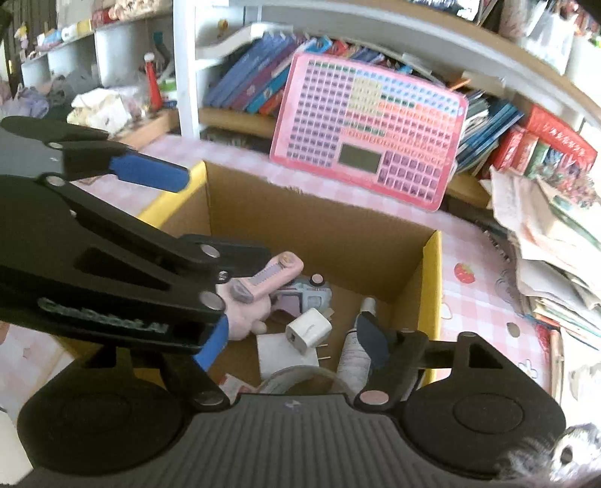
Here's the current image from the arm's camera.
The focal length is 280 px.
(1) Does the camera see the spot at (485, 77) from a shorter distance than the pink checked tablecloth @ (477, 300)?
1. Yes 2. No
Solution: 2
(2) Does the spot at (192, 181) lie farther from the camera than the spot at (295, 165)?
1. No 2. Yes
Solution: 1
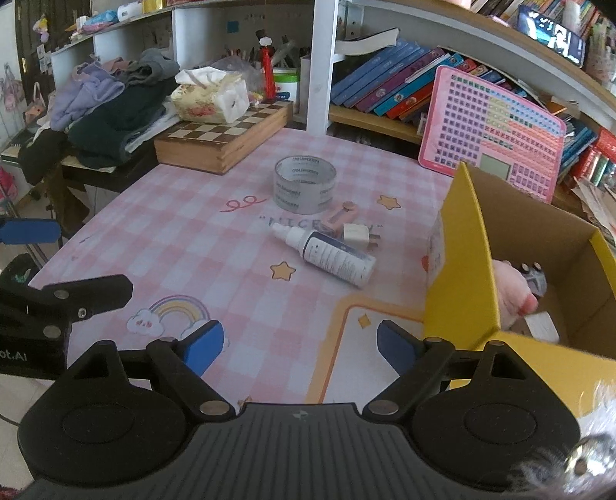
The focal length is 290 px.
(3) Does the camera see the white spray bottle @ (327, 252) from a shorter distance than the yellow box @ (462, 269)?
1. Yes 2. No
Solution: 2
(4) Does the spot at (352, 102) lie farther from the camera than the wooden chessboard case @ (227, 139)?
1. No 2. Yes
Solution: 2
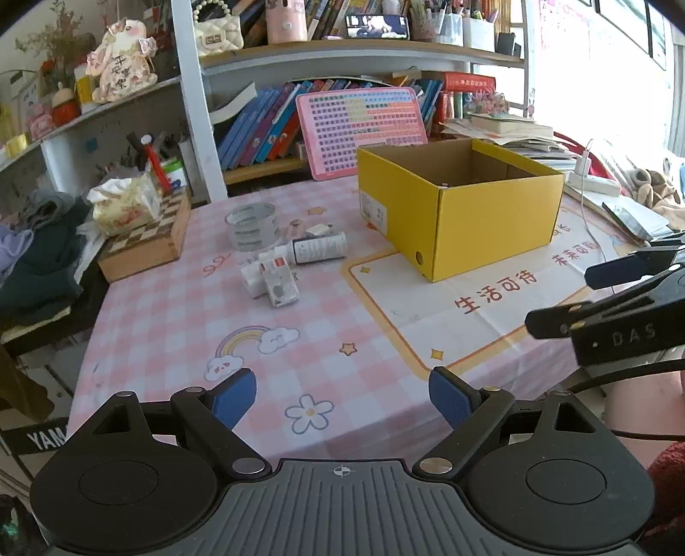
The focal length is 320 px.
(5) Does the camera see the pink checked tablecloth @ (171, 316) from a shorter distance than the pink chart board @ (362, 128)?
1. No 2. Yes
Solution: 2
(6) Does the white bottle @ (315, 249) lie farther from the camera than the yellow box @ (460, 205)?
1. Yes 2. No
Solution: 1
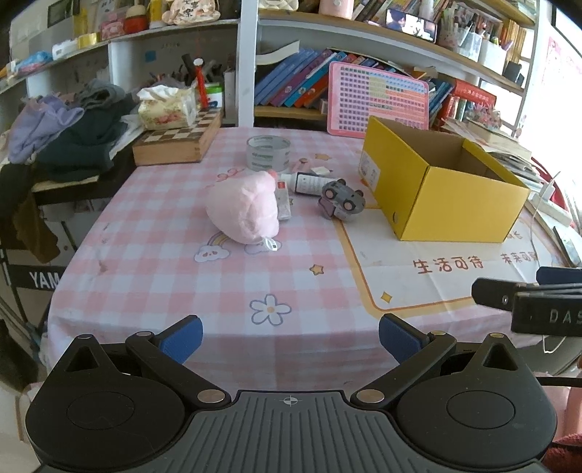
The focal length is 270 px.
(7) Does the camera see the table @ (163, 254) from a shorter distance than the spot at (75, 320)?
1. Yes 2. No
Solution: 2
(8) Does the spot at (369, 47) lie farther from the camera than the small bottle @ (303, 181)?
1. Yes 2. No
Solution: 1
